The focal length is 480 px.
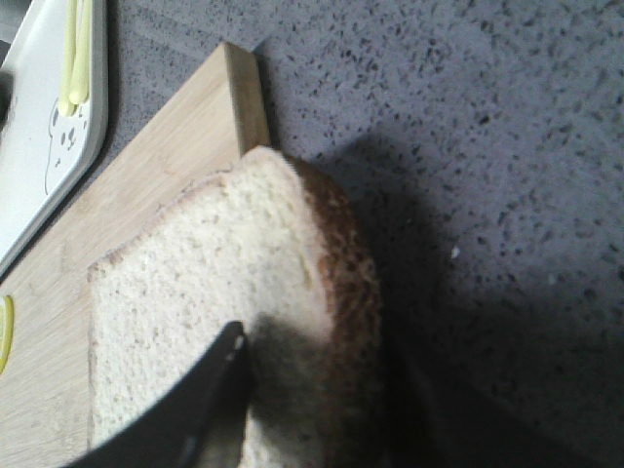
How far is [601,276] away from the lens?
0.101 m

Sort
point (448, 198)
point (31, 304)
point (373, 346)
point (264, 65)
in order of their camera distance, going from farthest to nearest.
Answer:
point (31, 304)
point (264, 65)
point (448, 198)
point (373, 346)

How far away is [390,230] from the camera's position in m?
0.141

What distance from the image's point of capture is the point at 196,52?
0.815 feet

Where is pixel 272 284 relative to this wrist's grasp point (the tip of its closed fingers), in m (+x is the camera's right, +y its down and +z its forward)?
(-0.012, -0.017, 0.001)

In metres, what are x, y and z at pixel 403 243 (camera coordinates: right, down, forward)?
(0.027, 0.006, 0.137)

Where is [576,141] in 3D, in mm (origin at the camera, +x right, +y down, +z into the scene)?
(60, -18, 109)

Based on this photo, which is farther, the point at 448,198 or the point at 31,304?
the point at 31,304

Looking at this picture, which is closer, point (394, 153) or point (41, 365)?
point (394, 153)

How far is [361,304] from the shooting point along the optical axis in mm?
102

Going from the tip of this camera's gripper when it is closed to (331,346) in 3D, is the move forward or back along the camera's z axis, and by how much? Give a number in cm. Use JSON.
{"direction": "back", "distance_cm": 2.1}

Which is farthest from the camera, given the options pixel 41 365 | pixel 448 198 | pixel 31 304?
pixel 31 304

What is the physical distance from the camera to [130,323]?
0.574 feet

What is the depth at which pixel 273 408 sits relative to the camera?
10.4cm

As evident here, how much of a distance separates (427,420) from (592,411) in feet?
0.153

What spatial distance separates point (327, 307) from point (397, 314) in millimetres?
41

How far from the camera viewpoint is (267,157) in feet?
0.425

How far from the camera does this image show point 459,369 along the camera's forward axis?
4.66 inches

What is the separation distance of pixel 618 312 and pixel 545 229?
2.3 cm

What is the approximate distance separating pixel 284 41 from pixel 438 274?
0.119 metres

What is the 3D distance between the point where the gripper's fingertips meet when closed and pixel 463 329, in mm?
36

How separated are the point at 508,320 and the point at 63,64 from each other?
379mm

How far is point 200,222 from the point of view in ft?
0.500

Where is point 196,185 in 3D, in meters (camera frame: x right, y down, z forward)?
(-0.037, -0.012, 0.158)

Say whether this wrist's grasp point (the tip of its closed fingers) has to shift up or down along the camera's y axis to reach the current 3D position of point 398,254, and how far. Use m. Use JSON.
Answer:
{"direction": "up", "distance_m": 0.023}

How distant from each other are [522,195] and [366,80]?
2.64 inches
